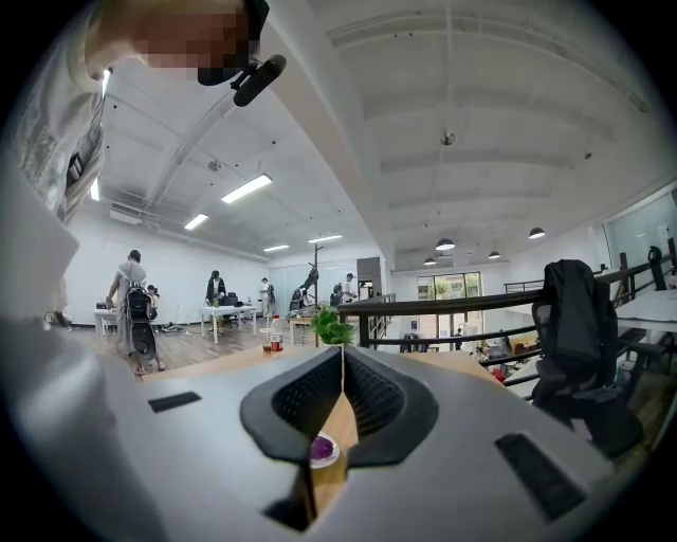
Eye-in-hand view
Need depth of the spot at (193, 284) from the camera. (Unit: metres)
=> 3.97
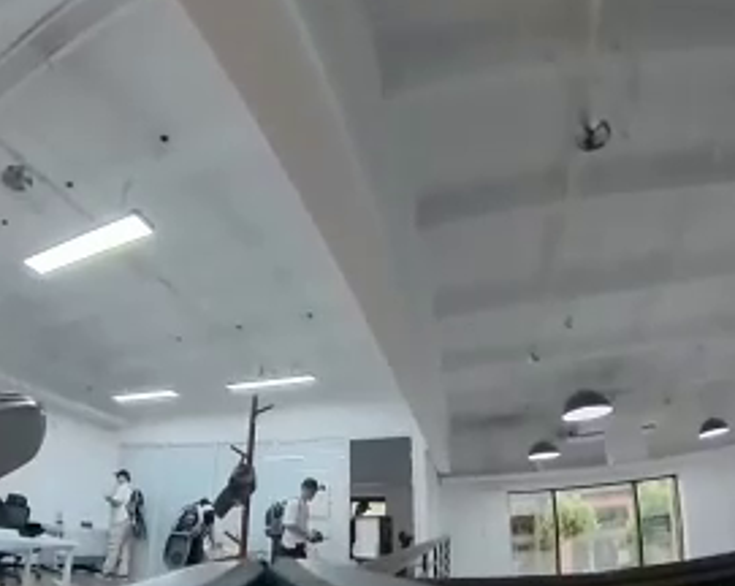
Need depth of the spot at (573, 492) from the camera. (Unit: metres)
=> 5.89
